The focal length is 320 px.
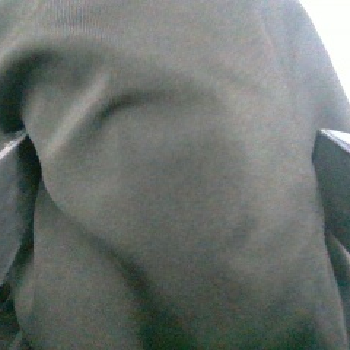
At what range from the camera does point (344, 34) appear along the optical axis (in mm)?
183

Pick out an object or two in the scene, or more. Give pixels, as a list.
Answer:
- grey cloth [171,181]

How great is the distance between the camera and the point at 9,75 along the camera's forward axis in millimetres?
61

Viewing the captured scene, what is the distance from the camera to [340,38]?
18.2cm

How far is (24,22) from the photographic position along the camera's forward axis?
0.194 feet
